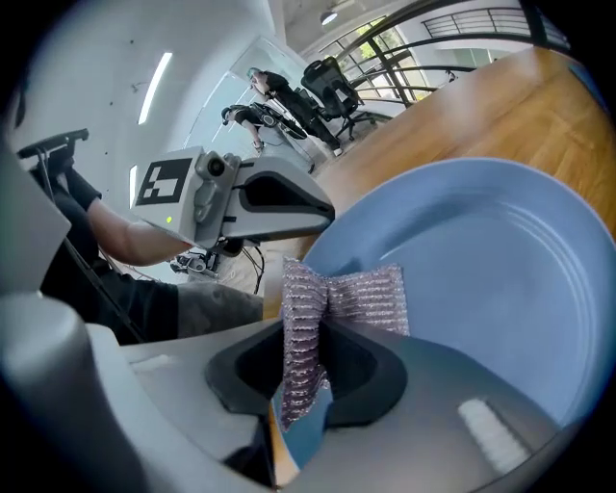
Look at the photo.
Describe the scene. A gripper holds a shiny ridged cloth by a blue plate on a wooden table, with a second gripper bearing a black-and-white marker nearby. A person's arm is visible at the left. In the background are other people, an office chair and large windows in a bright room.
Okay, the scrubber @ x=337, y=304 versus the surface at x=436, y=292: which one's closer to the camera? surface at x=436, y=292
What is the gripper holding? It is holding a purplish-grey, ridged cloth or scrubbing pad.
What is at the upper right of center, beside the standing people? It is a black office chair.
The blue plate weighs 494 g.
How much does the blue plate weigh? 494 g
